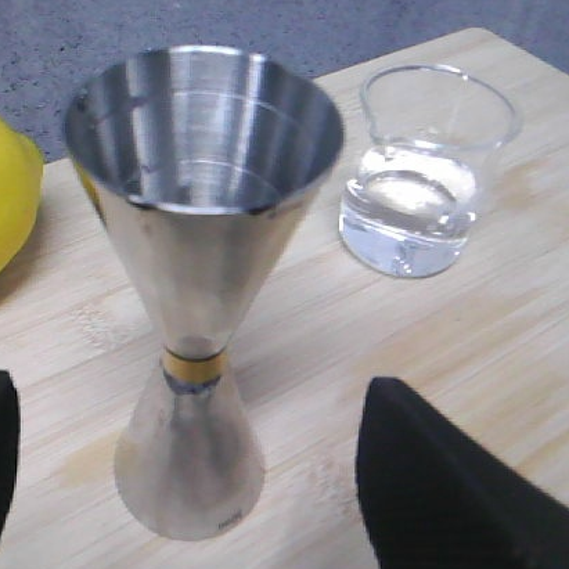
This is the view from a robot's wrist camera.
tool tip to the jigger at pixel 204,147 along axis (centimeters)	3
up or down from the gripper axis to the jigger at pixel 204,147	up
